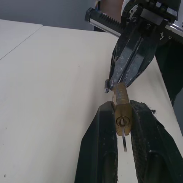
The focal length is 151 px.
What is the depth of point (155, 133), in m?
0.067
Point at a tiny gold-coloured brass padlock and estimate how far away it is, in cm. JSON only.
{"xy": [121, 108], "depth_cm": 8.6}
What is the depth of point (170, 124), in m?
0.245
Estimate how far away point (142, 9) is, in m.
0.132
